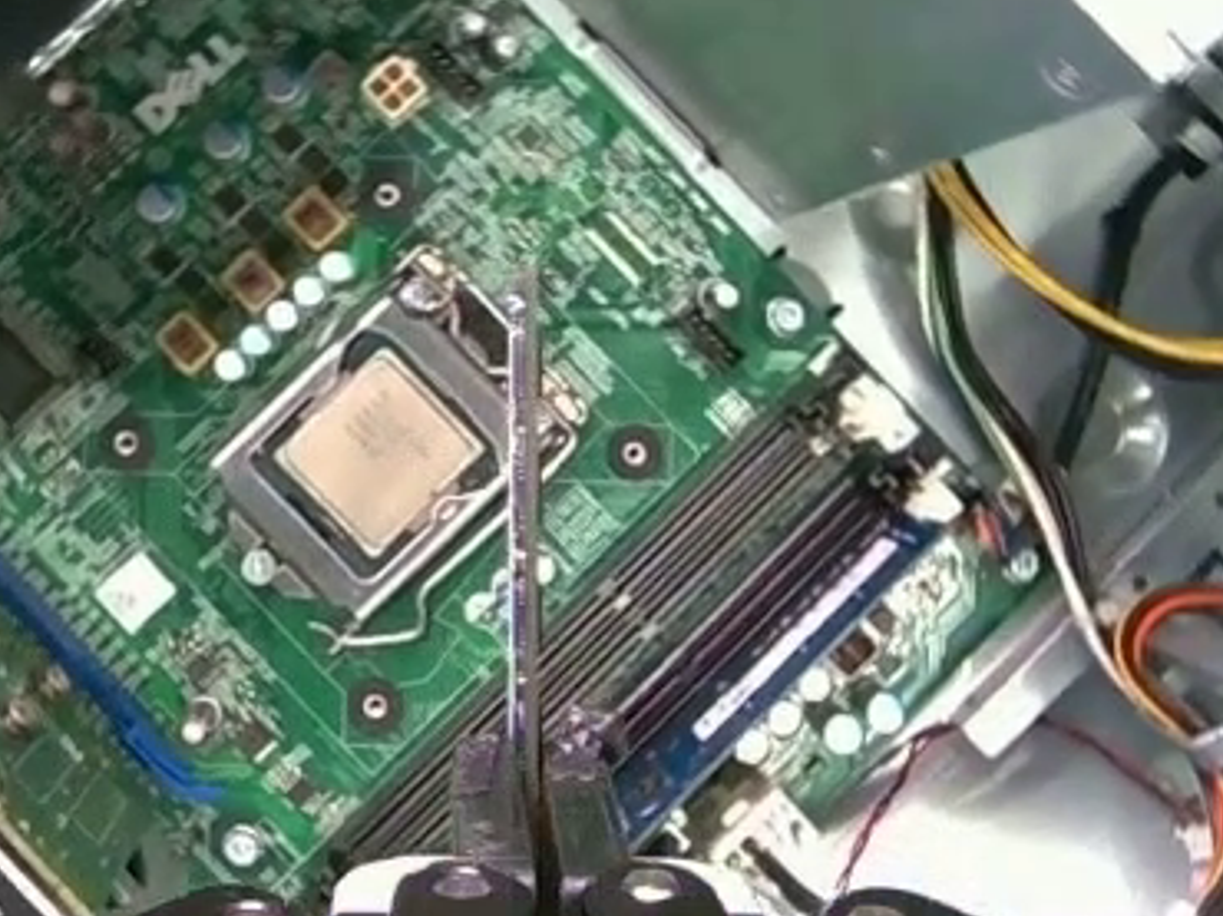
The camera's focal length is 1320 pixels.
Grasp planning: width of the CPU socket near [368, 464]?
roughly 59 millimetres

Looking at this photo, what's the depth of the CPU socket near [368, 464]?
roughly 267 millimetres

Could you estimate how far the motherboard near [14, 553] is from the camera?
roughly 271 millimetres

